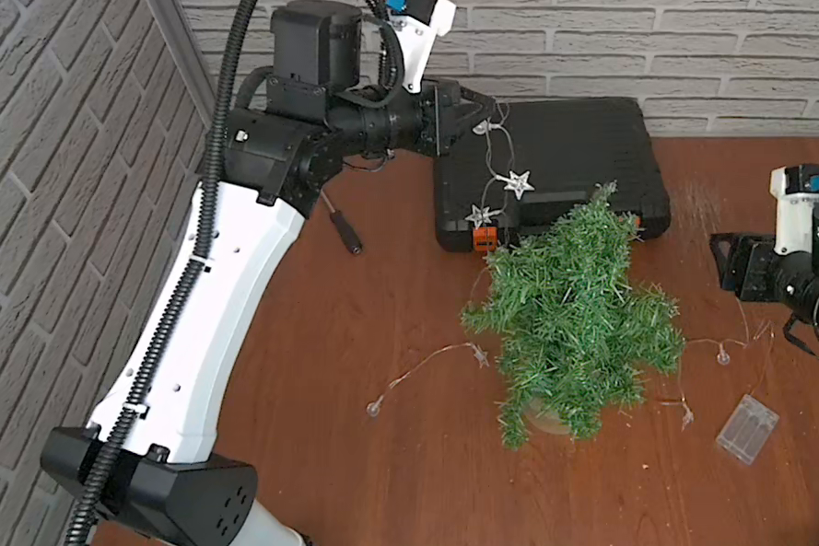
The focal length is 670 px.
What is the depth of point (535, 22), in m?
1.091
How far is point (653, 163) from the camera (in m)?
1.110
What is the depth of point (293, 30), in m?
0.486
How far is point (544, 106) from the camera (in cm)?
120.7
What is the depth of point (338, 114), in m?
0.542
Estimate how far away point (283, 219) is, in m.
0.461
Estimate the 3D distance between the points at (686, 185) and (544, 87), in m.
0.303
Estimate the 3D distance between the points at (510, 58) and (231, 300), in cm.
79.6
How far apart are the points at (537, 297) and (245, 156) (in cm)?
31.4
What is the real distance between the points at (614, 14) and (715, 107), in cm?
28.6
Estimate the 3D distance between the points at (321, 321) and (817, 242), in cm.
70.1
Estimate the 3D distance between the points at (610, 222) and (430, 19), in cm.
27.7
